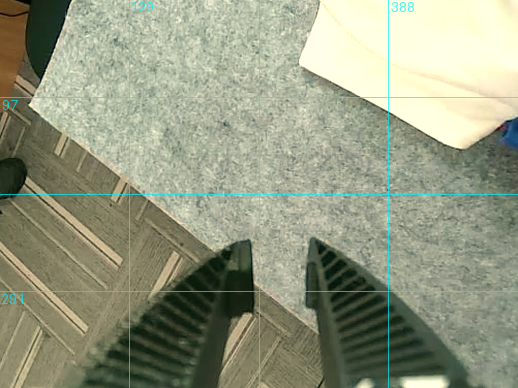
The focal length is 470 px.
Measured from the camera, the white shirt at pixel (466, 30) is two hundred eight millimetres away.
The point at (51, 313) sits one thousand three hundred forty-nine millimetres from the camera.
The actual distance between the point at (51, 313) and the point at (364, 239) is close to one thousand two hundred eighty-nine millimetres.
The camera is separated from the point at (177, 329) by ninety-seven millimetres.
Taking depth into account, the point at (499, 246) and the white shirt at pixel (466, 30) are one hundred twelve millimetres apart.
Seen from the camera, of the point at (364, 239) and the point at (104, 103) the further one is the point at (104, 103).
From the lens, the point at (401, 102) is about two hundred fifty-three millimetres away.
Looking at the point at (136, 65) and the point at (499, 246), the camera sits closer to the point at (499, 246).
